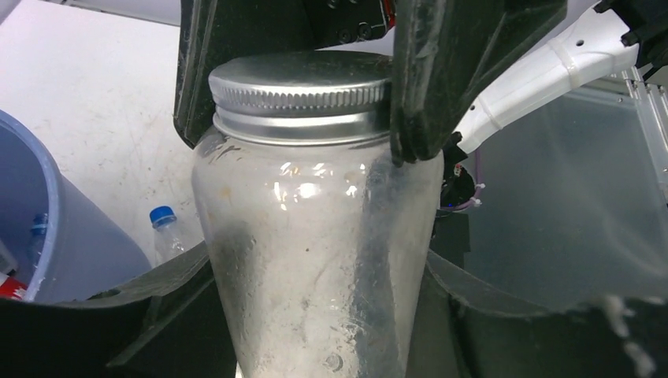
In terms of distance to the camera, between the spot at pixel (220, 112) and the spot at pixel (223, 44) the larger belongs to the spot at pixel (223, 44).
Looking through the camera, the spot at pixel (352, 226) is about 7.1 cm away.
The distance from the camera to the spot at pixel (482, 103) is 40.3 cm.
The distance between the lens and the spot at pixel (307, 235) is 7.0 cm.
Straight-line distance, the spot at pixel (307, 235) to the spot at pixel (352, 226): 0.9 cm.
